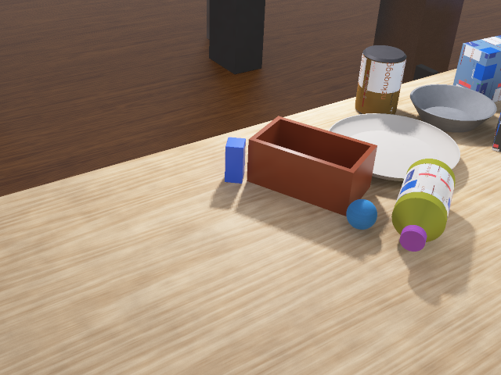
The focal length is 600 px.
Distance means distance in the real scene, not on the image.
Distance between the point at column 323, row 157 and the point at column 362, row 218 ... 0.150 m
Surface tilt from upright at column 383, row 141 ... 90°
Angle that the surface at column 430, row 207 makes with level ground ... 39°
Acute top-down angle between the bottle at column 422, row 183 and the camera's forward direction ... 20°
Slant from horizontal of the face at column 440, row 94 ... 55°
